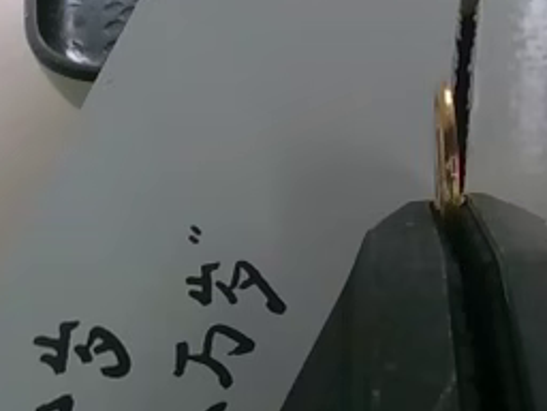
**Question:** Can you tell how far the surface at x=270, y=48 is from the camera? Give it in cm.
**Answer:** 14.4cm, roughly.

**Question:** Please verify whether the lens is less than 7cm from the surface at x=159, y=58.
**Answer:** No.

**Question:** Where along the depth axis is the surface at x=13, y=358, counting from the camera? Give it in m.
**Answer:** The surface at x=13, y=358 sits about 0.110m away.

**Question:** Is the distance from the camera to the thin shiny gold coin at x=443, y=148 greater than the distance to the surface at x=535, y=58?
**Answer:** No.

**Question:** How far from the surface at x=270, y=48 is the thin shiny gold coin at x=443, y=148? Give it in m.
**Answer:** Roughly 0.052m.

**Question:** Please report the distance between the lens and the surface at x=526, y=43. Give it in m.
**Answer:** It's roughly 0.131m from the lens.

